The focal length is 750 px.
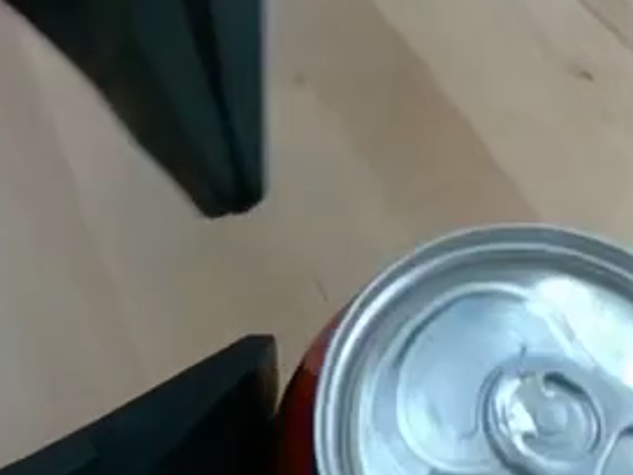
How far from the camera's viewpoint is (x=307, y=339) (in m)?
0.23

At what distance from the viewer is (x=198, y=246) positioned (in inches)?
9.85

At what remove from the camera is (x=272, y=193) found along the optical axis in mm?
265

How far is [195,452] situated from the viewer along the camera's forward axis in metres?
0.08

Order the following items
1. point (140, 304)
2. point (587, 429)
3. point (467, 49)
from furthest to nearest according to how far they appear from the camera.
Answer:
point (467, 49), point (140, 304), point (587, 429)

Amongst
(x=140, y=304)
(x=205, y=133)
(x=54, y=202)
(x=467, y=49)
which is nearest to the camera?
(x=205, y=133)

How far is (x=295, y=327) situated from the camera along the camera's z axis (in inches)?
9.14

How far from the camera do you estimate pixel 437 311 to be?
0.296ft

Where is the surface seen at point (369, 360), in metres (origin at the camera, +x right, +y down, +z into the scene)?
(0.006, 0.014, 0.088)

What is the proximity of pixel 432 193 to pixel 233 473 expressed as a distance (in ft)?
0.62

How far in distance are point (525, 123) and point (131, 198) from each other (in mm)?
150

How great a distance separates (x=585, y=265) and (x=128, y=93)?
0.09 meters

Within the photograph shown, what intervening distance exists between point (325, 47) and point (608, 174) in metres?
0.13

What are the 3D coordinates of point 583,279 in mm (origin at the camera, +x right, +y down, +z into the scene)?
(34, 5, 93)

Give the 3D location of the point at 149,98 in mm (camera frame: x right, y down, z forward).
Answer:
(-30, -26, 143)

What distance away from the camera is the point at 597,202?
0.27 meters

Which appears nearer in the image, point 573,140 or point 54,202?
point 54,202

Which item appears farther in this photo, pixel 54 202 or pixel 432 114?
pixel 432 114

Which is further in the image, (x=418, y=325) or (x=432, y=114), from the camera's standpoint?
(x=432, y=114)

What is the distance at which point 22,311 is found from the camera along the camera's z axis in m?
0.23

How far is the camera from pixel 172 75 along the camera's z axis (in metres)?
0.14
